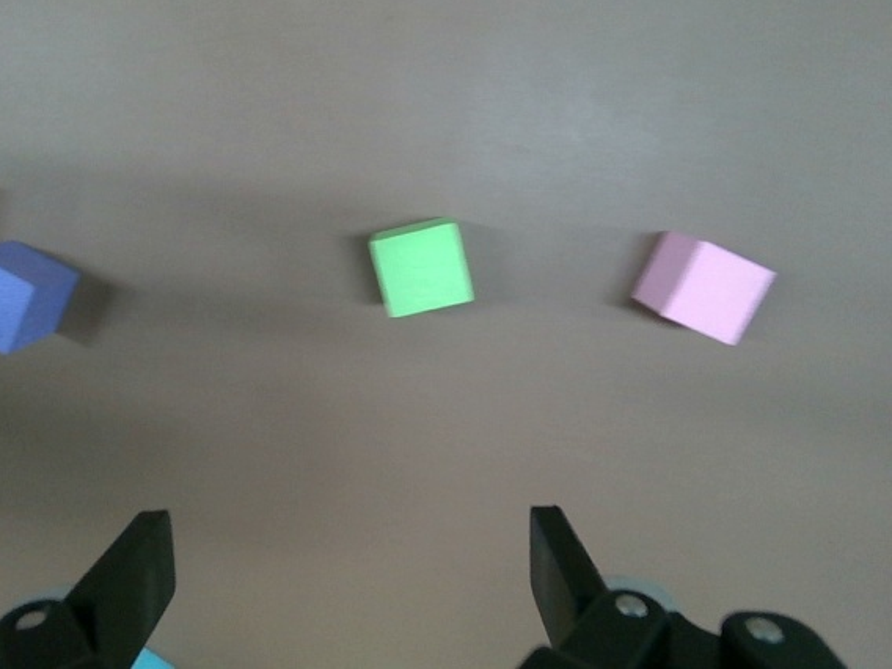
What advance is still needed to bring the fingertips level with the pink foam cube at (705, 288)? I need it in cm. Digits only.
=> 27.3
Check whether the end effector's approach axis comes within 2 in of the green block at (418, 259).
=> no
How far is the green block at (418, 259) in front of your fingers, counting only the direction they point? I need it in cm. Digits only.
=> 27.9
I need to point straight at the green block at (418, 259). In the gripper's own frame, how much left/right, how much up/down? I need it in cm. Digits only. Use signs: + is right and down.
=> [3.1, -5.3]
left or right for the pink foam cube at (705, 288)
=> right
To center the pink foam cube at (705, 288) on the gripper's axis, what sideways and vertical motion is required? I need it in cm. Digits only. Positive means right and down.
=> [23.7, -3.3]
